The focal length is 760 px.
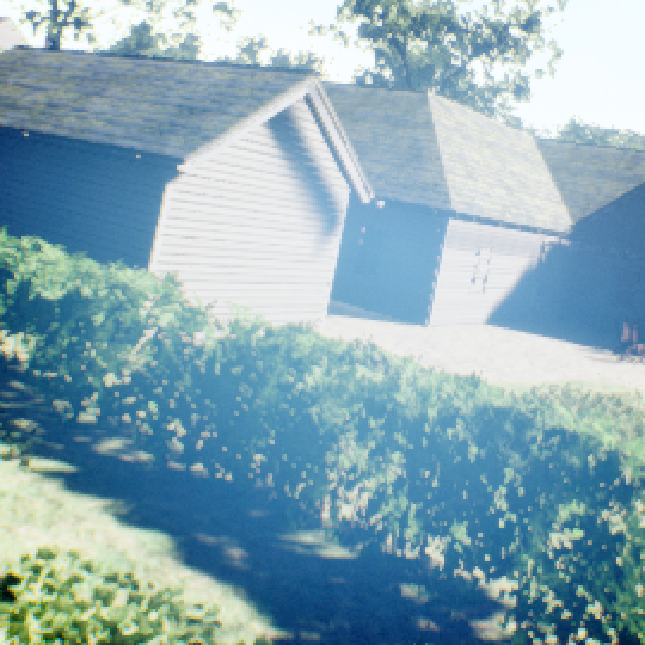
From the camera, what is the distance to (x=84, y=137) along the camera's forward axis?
618 inches

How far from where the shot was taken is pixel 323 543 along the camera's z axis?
8.10 meters

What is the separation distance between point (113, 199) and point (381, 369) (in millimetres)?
6165

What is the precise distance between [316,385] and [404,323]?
14.9 meters

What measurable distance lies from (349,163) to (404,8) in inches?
1320

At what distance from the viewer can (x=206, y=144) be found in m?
14.0

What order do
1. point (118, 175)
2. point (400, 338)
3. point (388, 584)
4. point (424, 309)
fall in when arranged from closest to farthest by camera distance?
point (388, 584)
point (118, 175)
point (400, 338)
point (424, 309)

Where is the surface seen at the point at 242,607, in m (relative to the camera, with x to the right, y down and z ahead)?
(-0.54, 2.11, 6.66)

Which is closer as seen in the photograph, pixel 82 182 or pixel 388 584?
pixel 388 584

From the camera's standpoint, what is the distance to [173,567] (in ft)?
23.3

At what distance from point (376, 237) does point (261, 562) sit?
1758cm

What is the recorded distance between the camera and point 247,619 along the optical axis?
650 cm

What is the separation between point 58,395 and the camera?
34.1ft

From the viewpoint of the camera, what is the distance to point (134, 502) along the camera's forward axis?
8232 millimetres

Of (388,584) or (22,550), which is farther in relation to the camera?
(388,584)

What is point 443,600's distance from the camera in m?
7.33

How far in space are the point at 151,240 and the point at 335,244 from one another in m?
5.11

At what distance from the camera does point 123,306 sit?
10.6m

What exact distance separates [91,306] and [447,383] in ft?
15.4

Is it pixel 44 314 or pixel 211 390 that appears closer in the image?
pixel 211 390

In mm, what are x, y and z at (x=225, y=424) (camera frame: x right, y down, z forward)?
(-936, 972, 8677)

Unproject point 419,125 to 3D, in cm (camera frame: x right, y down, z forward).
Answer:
(344, -704, 2626)

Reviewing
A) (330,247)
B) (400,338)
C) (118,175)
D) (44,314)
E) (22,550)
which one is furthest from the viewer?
(400,338)
